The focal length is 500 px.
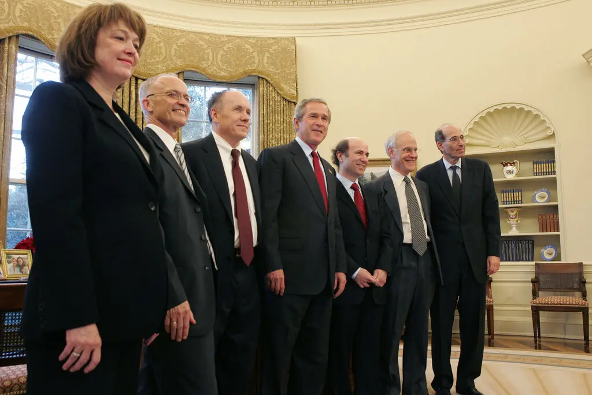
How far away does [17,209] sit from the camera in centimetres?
535

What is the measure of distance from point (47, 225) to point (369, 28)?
638 cm

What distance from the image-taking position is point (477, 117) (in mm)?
6250

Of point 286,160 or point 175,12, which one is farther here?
point 175,12

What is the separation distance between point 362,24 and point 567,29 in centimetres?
250

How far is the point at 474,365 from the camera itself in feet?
10.2

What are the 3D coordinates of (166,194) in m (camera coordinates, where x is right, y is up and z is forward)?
(-0.41, 0.01, 1.59)

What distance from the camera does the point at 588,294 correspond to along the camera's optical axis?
541 centimetres

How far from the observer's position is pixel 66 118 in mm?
1083

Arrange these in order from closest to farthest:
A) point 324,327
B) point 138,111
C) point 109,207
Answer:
1. point 109,207
2. point 324,327
3. point 138,111

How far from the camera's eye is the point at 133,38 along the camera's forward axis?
130cm

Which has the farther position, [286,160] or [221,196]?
[286,160]

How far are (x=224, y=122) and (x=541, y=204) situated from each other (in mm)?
4888

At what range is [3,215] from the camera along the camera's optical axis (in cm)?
487

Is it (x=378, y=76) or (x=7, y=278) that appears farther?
(x=378, y=76)

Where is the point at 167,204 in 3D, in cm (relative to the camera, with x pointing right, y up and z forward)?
(-41, -2, 158)

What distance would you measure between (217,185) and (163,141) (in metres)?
0.37

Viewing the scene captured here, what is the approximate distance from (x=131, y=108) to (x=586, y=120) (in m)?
5.29

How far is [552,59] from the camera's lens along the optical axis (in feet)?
19.7

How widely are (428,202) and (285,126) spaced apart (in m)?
3.59

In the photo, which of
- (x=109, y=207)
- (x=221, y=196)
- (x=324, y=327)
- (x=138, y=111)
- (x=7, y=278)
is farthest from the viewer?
(x=138, y=111)

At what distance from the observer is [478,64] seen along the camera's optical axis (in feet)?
20.7

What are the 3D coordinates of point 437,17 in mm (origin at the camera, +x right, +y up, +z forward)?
(1854, 2370, 6539)
